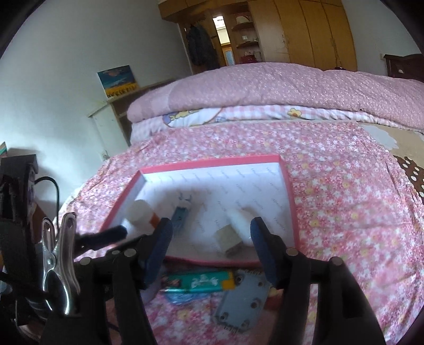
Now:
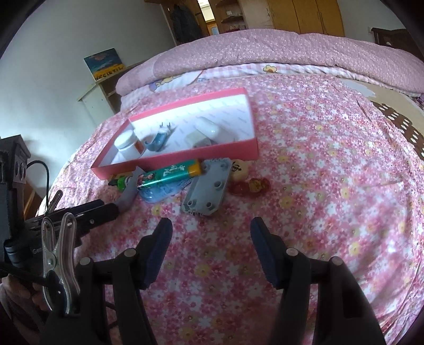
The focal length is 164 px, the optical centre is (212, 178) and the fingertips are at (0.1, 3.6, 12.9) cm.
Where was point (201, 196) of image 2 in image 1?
[234, 311]
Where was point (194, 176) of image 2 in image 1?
[227, 289]
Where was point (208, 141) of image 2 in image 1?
[243, 245]
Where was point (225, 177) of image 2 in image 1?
[263, 298]
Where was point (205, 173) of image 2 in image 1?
[238, 285]
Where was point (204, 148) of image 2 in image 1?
[240, 262]
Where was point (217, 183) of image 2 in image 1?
[254, 304]
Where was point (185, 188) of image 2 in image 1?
[215, 294]
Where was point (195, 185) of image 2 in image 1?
[227, 297]
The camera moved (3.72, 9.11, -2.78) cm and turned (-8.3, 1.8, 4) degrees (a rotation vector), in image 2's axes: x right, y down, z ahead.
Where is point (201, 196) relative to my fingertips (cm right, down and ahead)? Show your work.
In image 1: (234, 311)
Lens distortion: too large to triangulate
Depth by eye ≈ 16.3 cm
Right of the camera = (x − centre x) × depth ÷ focal length = (201 − 212) × 16.3 ÷ 164 = -1.1 cm
Down from the camera = (y − centre y) × depth ÷ focal length = (196 − 178) × 16.3 ÷ 164 = 1.8 cm
From the fingertips = (right, down, depth) − fingertips = (-1.1, 1.8, 16.3) − (0.1, 3.6, 12.9) = (-1.2, -1.8, 3.4) cm
Is that point where the fingertips would close? no
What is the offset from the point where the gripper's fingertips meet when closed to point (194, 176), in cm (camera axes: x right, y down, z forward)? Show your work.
In image 1: (227, 289)
Lens distortion: too large to triangulate
Depth by eye ≈ 17.8 cm
Right of the camera = (x − centre x) × depth ÷ focal length = (194 − 212) × 17.8 ÷ 164 = -2.0 cm
Down from the camera = (y − centre y) × depth ÷ focal length = (176 − 178) × 17.8 ÷ 164 = -0.2 cm
From the fingertips = (right, down, depth) − fingertips = (-2.0, -0.2, 17.8) − (0.1, 3.6, 12.9) = (-2.1, -3.8, 4.9) cm
Is that point where the fingertips would close? no
